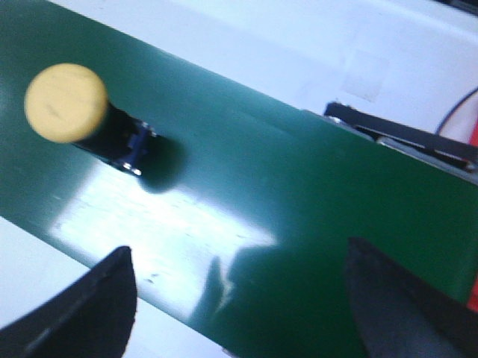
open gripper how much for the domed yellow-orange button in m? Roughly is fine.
It's about 0.03 m across.
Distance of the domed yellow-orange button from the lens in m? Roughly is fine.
That's 0.12 m.
